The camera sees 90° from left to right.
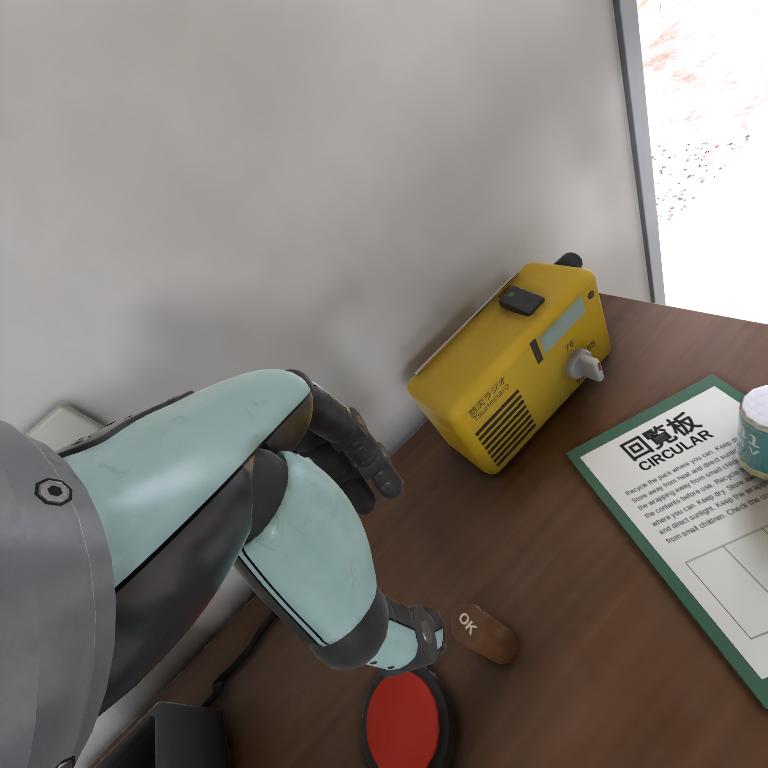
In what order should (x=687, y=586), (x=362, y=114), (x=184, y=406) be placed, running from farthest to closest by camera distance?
(x=362, y=114), (x=687, y=586), (x=184, y=406)

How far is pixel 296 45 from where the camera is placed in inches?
9.98

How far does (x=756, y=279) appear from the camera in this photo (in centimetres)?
134.4

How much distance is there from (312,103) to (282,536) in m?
0.299

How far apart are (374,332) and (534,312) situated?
142 millimetres

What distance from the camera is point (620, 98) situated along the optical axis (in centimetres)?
40.8

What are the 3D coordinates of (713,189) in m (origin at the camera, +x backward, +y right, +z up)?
(-1.720, 1.483, 0.876)

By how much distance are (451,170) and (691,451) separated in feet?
0.966

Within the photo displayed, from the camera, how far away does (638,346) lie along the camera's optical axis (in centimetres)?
34.8

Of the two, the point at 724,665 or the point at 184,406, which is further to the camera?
the point at 724,665

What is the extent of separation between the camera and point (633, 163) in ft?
1.492

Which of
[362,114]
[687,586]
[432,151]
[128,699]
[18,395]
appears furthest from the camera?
[128,699]

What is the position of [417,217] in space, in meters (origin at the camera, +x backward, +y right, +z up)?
(-0.342, 0.030, 0.149)

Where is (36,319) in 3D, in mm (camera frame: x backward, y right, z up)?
(-239, -218, 40)

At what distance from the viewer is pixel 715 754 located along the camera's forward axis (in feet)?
0.612

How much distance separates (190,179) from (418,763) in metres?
0.394

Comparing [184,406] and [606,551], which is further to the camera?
[606,551]

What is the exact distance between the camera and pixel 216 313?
289mm

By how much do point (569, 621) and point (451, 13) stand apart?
44.7cm

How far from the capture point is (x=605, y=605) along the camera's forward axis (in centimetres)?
24.4

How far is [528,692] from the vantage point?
237 mm

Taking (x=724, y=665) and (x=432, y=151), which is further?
(x=432, y=151)

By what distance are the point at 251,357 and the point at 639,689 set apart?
13.10 inches
